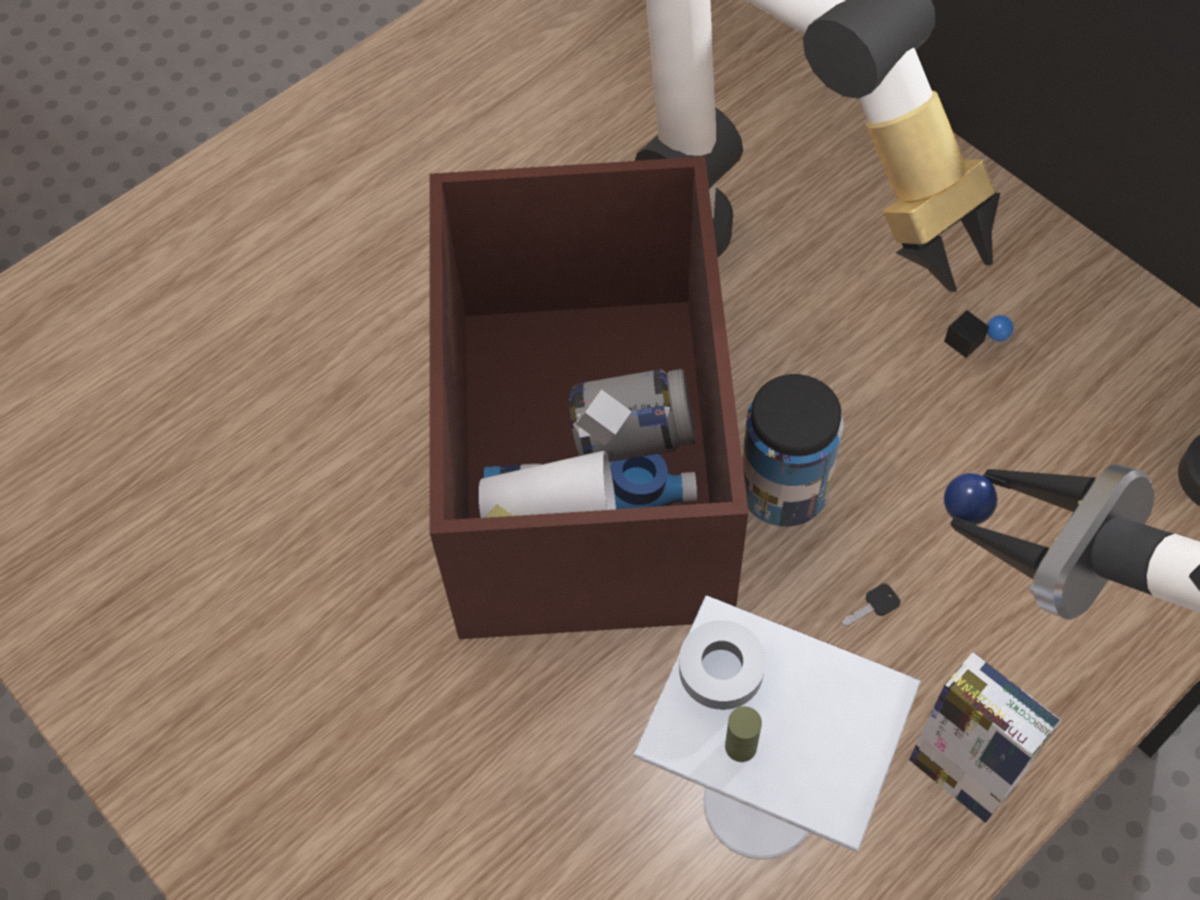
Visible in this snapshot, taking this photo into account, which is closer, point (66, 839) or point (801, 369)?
point (801, 369)

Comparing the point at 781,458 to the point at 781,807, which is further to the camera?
the point at 781,458

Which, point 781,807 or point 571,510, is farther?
point 571,510

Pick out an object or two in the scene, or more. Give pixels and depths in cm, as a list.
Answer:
- jar [647, 418]: 134.0 cm
- box [981, 736]: 119.2 cm

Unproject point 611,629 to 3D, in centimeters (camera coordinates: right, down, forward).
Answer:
(1.1, 16.9, 140.7)

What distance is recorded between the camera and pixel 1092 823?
86.83 inches

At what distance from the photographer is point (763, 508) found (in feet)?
4.701

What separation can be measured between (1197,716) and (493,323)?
1.353 m

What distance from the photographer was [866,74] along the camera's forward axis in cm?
123.8

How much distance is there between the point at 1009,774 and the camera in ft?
3.943

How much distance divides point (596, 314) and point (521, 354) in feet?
0.304

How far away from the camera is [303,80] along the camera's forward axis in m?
1.769

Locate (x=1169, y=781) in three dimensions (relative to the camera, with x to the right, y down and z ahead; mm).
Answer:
(850, 495, 2234)

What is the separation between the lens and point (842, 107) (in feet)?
5.663

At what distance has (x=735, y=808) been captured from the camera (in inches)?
51.63

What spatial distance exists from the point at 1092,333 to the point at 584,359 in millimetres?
531

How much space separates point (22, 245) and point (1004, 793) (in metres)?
2.212

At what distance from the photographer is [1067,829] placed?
2202 millimetres
